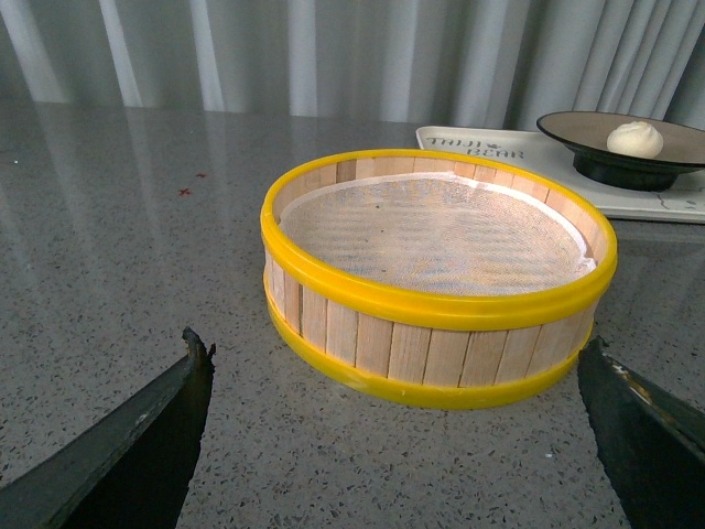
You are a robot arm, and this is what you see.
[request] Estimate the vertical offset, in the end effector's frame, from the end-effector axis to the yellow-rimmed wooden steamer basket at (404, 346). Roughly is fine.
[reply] Down: 65 mm.
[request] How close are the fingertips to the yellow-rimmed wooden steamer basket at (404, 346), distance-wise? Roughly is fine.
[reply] 108 mm.
